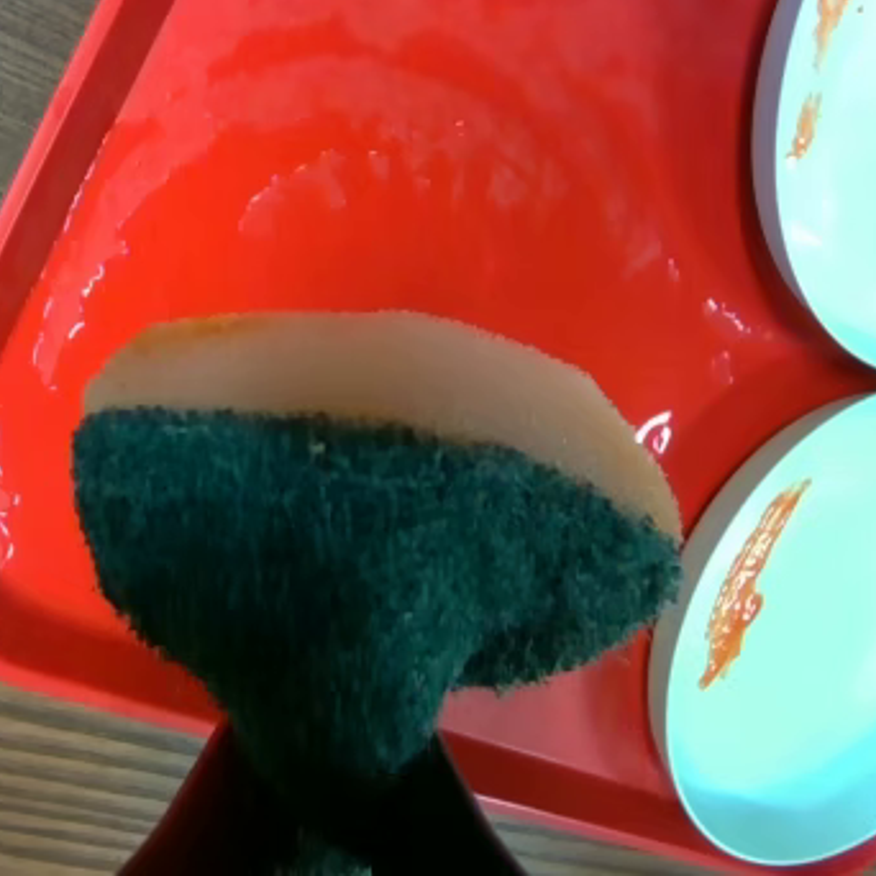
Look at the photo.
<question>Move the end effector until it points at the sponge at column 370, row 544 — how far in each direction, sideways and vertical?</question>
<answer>0.004 meters right, then 0.033 meters up</answer>
